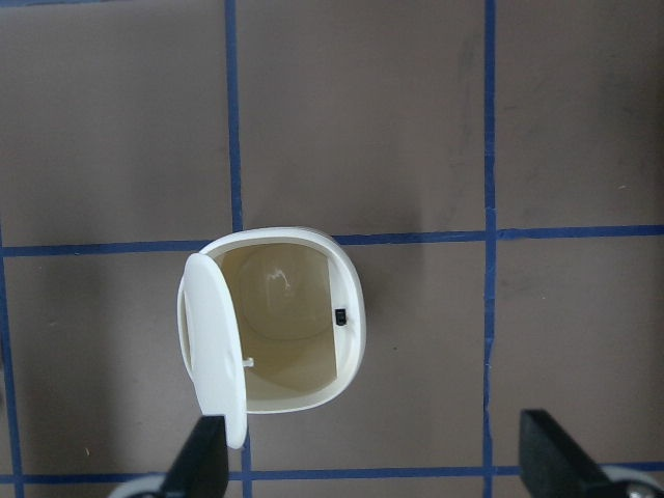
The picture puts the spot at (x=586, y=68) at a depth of 442 mm.
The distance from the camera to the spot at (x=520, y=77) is 444 mm.
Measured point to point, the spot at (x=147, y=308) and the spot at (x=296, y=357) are 158 mm apart.
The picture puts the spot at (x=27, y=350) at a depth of 478 mm.
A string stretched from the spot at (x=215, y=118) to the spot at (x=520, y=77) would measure 287 mm.
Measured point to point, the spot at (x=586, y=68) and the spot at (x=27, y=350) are 605 mm apart.
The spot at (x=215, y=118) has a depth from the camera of 451 mm.
